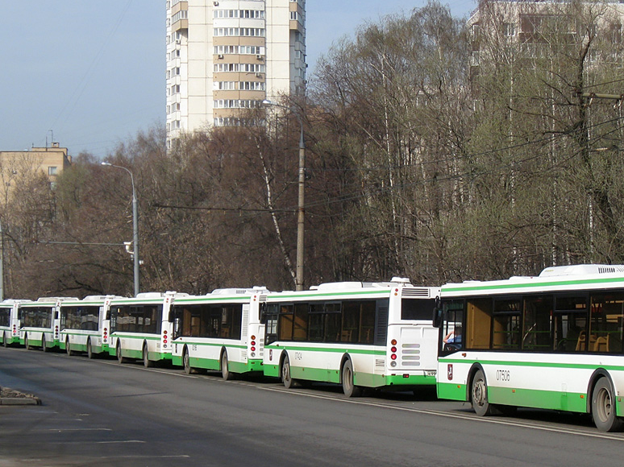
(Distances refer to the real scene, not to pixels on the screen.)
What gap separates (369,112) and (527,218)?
18.7 meters

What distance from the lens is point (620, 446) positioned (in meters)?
14.9

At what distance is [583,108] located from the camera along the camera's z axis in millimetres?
30661

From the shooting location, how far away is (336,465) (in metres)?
12.8

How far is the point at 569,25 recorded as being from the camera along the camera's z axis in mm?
33471

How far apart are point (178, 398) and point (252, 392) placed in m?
3.05

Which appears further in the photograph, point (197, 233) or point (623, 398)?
point (197, 233)

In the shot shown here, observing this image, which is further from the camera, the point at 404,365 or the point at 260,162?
the point at 260,162

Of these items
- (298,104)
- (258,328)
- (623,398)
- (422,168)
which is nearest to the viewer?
(623,398)

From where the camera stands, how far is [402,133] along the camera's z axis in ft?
151

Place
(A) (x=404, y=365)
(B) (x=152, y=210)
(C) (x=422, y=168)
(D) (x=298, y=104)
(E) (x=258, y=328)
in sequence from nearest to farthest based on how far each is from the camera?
(A) (x=404, y=365), (E) (x=258, y=328), (C) (x=422, y=168), (D) (x=298, y=104), (B) (x=152, y=210)

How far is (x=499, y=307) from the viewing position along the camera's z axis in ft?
66.9

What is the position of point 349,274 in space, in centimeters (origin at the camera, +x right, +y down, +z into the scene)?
(194, 211, 5294)

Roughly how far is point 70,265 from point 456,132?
117 feet

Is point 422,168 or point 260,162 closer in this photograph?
point 422,168

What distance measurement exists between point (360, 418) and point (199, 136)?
172 ft

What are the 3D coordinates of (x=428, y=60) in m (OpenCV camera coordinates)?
(5.05, -7.50, 44.43)

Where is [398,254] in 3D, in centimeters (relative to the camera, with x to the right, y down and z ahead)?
(390, 92, 4598)

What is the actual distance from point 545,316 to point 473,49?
82.9 feet

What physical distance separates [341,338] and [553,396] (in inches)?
348

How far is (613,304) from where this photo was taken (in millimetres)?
17173

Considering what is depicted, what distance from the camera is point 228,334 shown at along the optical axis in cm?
3364

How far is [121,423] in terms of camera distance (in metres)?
18.5
